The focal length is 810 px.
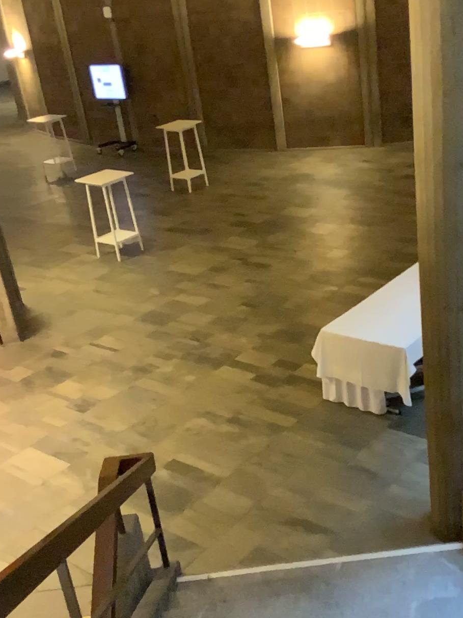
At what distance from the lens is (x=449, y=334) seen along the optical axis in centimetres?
467

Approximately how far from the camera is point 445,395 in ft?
15.9

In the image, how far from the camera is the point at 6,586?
2512mm

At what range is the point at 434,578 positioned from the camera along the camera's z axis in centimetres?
457
